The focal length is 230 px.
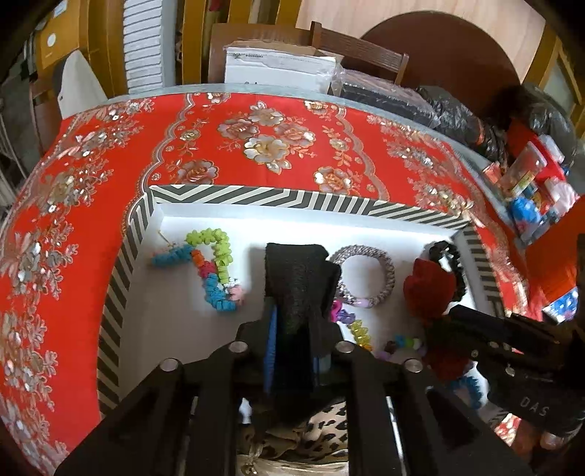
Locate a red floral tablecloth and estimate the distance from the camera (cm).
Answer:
(256, 139), 25.6 cm

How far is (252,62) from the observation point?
37.7 centimetres

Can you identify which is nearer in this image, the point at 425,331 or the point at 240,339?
the point at 240,339

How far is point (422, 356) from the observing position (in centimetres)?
14.5

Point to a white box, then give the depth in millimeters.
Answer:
(278, 69), 397 millimeters

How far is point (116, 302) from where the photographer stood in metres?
0.10

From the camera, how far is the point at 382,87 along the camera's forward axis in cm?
47.6

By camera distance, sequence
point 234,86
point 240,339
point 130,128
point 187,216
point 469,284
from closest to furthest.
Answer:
point 240,339
point 187,216
point 469,284
point 130,128
point 234,86

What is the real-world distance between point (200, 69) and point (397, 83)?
78.1 centimetres

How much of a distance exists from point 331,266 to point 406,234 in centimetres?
12.0

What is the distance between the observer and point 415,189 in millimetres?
271

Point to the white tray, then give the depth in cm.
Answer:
(310, 203), 17.4 cm

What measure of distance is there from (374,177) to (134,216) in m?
0.26

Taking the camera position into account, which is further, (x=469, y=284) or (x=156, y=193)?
(x=469, y=284)

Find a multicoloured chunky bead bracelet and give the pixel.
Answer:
(212,263)

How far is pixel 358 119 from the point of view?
0.35 m

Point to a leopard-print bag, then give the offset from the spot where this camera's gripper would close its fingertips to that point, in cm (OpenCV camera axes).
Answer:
(321, 432), offset (1.8, 8.2, -2.6)

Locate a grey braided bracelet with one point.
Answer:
[369,274]

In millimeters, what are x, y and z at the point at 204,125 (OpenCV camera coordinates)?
(-121, -164, 258)

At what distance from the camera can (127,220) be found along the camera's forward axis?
0.539 feet

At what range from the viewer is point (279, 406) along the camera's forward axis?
0.09 metres

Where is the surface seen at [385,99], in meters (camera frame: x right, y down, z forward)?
(0.232, -0.367, 0.444)

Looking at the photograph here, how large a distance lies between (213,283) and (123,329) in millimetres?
72
